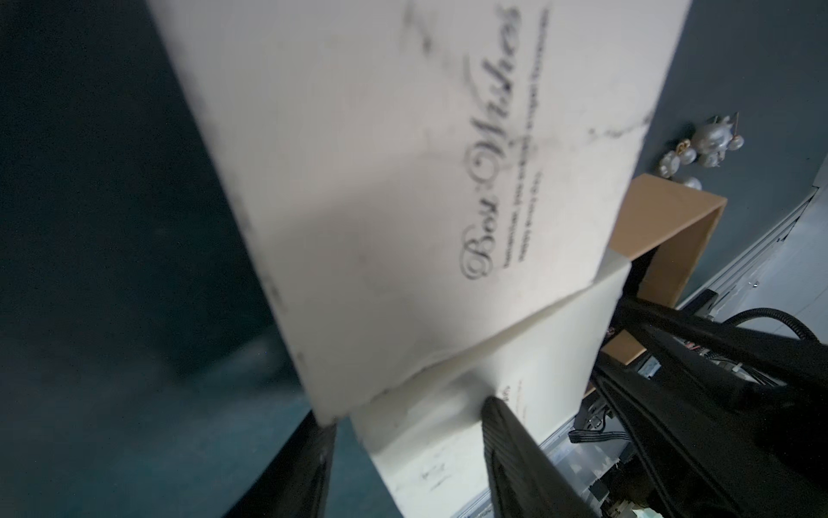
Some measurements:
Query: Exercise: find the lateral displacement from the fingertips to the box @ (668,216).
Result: 0.123 m to the right.
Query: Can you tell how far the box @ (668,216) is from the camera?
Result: 0.139 m.
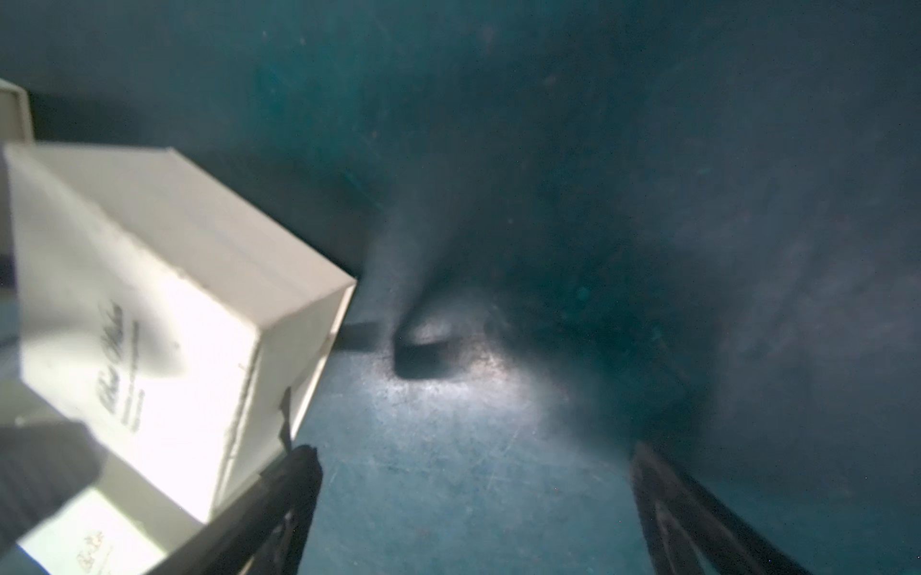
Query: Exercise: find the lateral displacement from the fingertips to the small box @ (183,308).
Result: 0.065 m to the left.
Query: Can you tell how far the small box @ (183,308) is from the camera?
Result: 0.075 m.
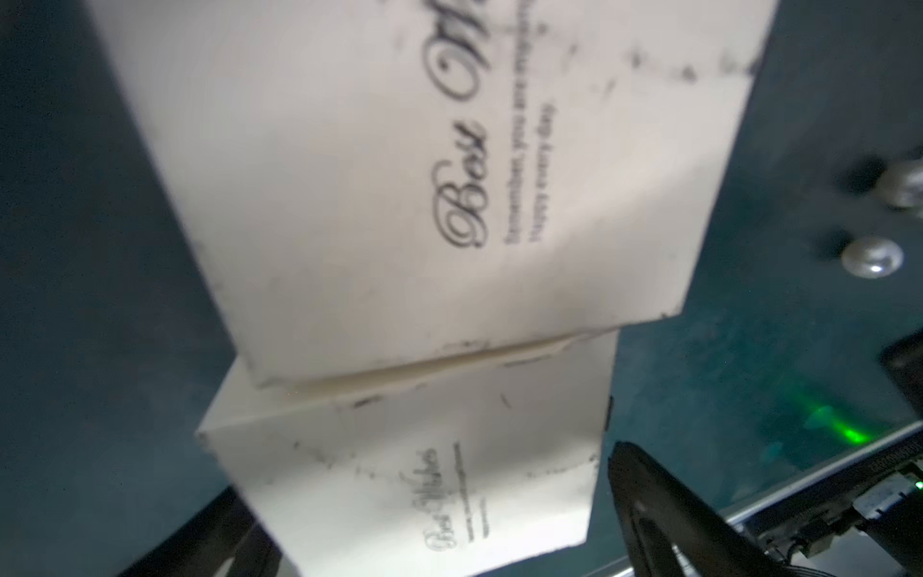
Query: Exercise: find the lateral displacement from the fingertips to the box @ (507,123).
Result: 0.006 m to the right.
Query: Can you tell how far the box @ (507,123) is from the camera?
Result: 0.043 m.
